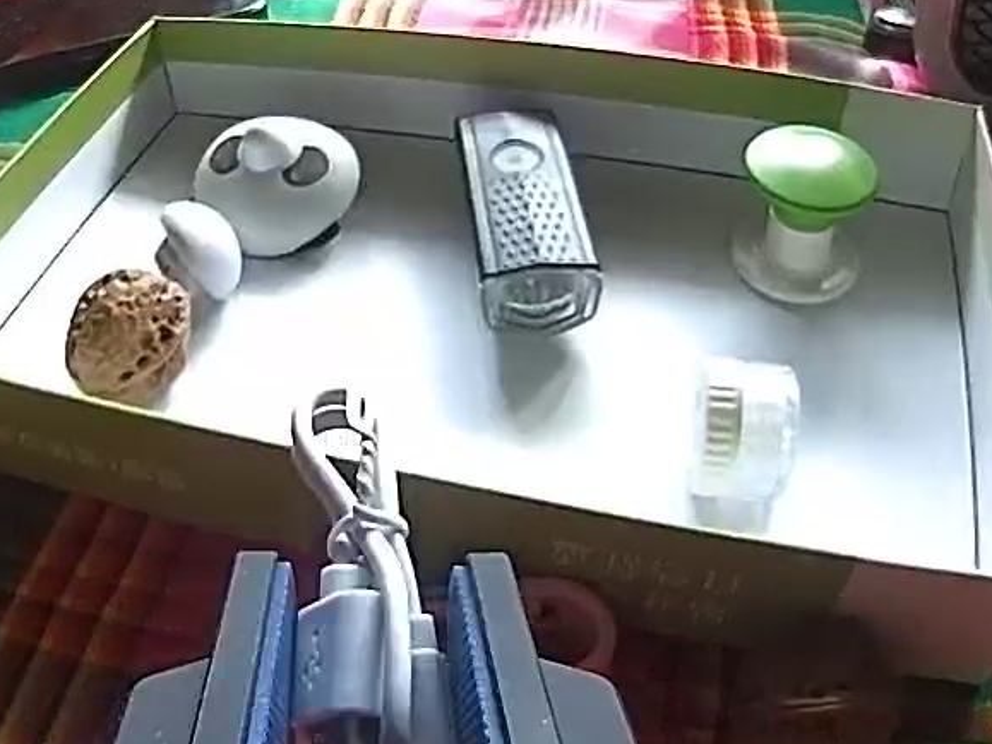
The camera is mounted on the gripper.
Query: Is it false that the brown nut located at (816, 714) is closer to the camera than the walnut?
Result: no
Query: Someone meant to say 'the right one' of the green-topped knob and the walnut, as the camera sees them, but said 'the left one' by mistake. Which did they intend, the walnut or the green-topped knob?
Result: the green-topped knob
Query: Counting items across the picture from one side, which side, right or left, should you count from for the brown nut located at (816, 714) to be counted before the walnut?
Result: right
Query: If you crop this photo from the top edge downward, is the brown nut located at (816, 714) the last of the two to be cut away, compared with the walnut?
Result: yes
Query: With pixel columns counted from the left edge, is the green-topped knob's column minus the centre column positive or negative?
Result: positive
